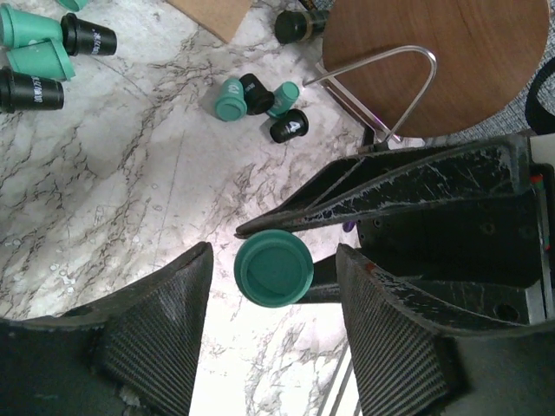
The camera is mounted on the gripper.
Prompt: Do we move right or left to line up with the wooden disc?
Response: right

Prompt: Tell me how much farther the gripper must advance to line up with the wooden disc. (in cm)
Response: around 29.1 centimeters

